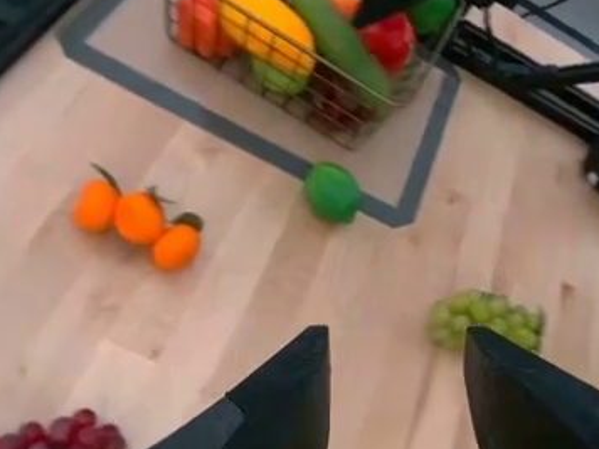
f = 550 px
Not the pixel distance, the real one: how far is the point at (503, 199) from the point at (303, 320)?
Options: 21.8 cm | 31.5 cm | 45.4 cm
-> 31.5 cm
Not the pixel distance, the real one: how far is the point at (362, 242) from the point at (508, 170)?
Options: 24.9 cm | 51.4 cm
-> 24.9 cm
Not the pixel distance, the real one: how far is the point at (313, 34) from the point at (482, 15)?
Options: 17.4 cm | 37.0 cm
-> 37.0 cm
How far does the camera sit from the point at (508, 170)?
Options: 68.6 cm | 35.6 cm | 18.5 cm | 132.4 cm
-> 68.6 cm
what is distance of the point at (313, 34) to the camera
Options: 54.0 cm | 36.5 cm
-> 54.0 cm
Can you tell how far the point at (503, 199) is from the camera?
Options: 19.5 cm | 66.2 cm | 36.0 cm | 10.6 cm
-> 66.2 cm
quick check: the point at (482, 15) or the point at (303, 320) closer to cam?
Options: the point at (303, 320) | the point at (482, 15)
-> the point at (303, 320)
